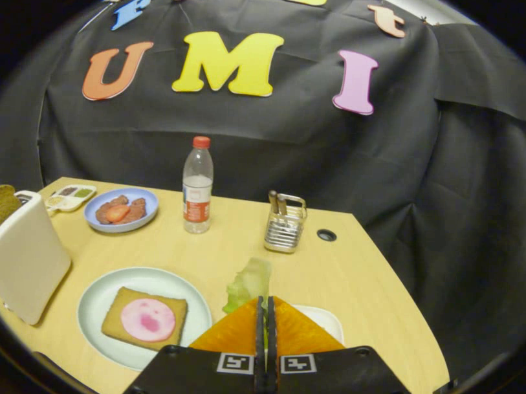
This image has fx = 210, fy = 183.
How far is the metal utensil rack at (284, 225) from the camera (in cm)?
46.2
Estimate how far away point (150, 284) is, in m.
0.274
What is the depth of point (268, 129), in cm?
68.3
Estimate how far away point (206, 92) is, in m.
0.587
